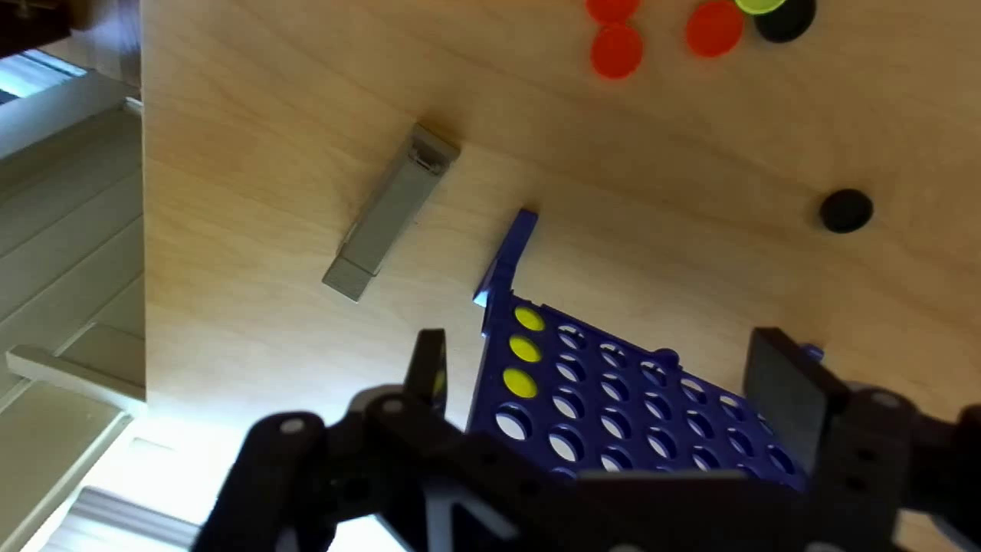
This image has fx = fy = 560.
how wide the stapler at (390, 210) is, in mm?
Just about 33 millimeters.
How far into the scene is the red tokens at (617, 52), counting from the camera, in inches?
Around 13.7 inches.
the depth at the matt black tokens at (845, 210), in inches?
Estimated at 15.1 inches.
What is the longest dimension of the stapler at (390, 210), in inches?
around 5.3 inches
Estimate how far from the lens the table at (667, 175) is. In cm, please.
Looks like 39.5 centimeters.
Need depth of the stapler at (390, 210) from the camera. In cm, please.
I'd say 39.4 centimeters.
